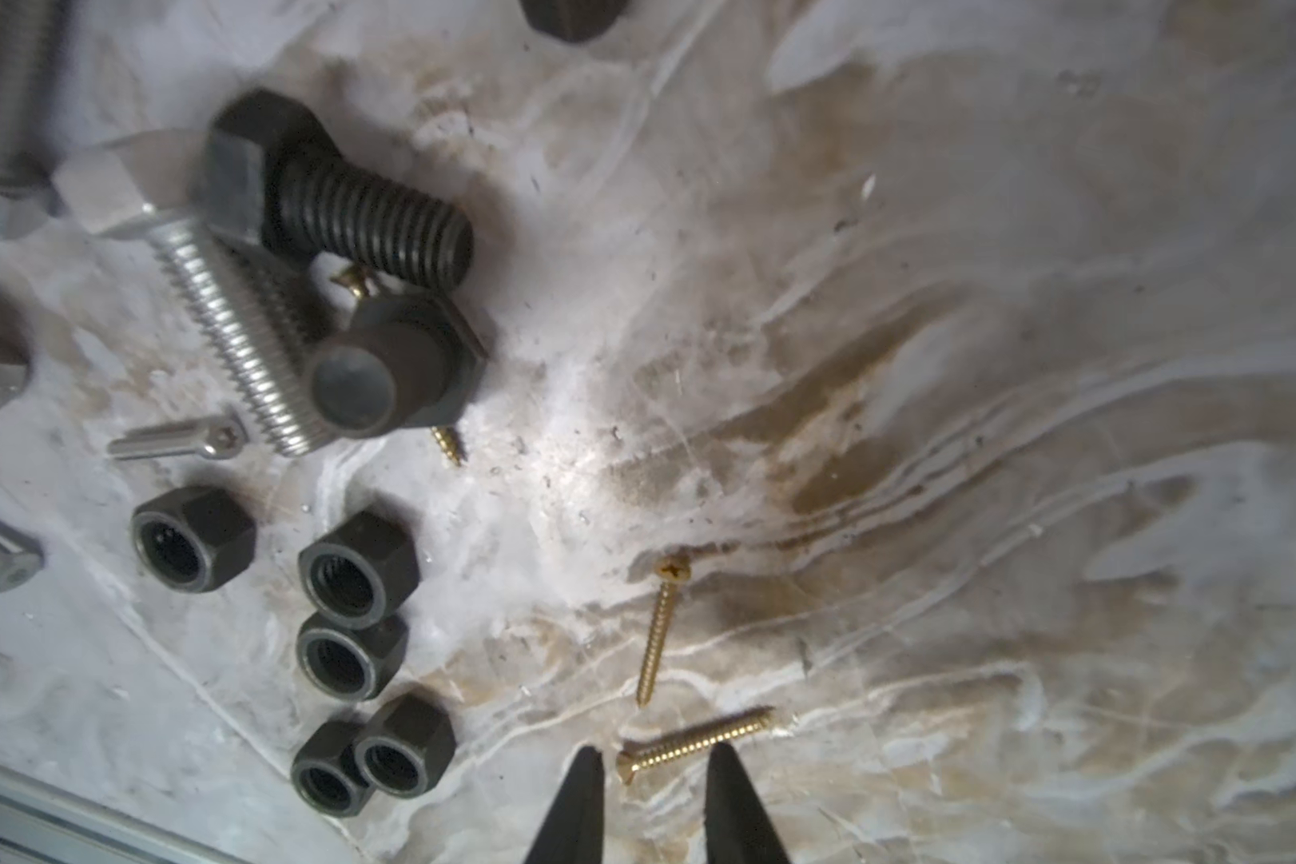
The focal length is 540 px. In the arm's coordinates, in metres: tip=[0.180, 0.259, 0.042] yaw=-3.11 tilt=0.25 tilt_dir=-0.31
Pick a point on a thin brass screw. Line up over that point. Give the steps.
Thin brass screw: pixel (638, 758)
Spot straight below the gripper: (679, 661)
Gap right in the picture ~ -0.009 m
Gap up in the picture ~ -0.027 m
Picture right, in the arm's axes = (cos(yaw), sin(yaw)) = (cos(-3.11), sin(-3.11)) = (-1.000, -0.032)
Picture up, in the arm's axes = (-sin(yaw), cos(yaw)) = (0.032, -1.000)
Move = gap right * picture right + gap up * picture up = -0.009 * (-1.000, -0.032) + (-0.027) * (0.032, -1.000) = (0.008, 0.027) m
Goal = tip + move = (0.180, 0.259) + (0.008, 0.027) = (0.188, 0.286) m
Length of the move = sqrt(0.008**2 + 0.027**2) = 0.028 m
Lined up before the move (within 0.02 m)? 0.028 >= 0.02, so no
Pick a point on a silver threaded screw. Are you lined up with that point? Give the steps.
Silver threaded screw: pixel (238, 312)
Spot straight below the gripper: (679, 661)
Gap right in the picture ~ -0.075 m
Gap up in the picture ~ 0.070 m
Picture right, in the arm's axes = (cos(yaw), sin(yaw)) = (cos(-3.11), sin(-3.11)) = (-1.000, -0.032)
Picture up, in the arm's axes = (-sin(yaw), cos(yaw)) = (0.032, -1.000)
Move = gap right * picture right + gap up * picture up = -0.075 * (-1.000, -0.032) + 0.070 * (0.032, -1.000) = (0.077, -0.068) m
Goal = tip + move = (0.180, 0.259) + (0.077, -0.068) = (0.257, 0.191) m
Length of the move = sqrt(0.077**2 + (-0.068)**2) = 0.103 m
Lined up (within 0.02 m)? 0.103 >= 0.02, so no
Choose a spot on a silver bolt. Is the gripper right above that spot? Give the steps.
Silver bolt: pixel (212, 439)
Spot straight below the gripper: (679, 661)
Gap right in the picture ~ -0.100 m
Gap up in the picture ~ 0.045 m
Picture right, in the arm's axes = (cos(yaw), sin(yaw)) = (cos(-3.11), sin(-3.11)) = (-1.000, -0.032)
Picture up, in the arm's axes = (-sin(yaw), cos(yaw)) = (0.032, -1.000)
Move = gap right * picture right + gap up * picture up = -0.100 * (-1.000, -0.032) + 0.045 * (0.032, -1.000) = (0.101, -0.042) m
Goal = tip + move = (0.180, 0.259) + (0.101, -0.042) = (0.281, 0.217) m
Length of the move = sqrt(0.101**2 + (-0.042)**2) = 0.109 m
Lined up (within 0.02 m)? 0.109 >= 0.02, so no
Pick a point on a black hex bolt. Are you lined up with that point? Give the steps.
Black hex bolt: pixel (286, 199)
Spot straight below the gripper: (679, 661)
Gap right in the picture ~ -0.057 m
Gap up in the picture ~ 0.087 m
Picture right, in the arm's axes = (cos(yaw), sin(yaw)) = (cos(-3.11), sin(-3.11)) = (-1.000, -0.032)
Picture up, in the arm's axes = (-sin(yaw), cos(yaw)) = (0.032, -1.000)
Move = gap right * picture right + gap up * picture up = -0.057 * (-1.000, -0.032) + 0.087 * (0.032, -1.000) = (0.060, -0.085) m
Goal = tip + move = (0.180, 0.259) + (0.060, -0.085) = (0.240, 0.174) m
Length of the move = sqrt(0.060**2 + (-0.085)**2) = 0.104 m
Lined up (within 0.02 m)? 0.104 >= 0.02, so no
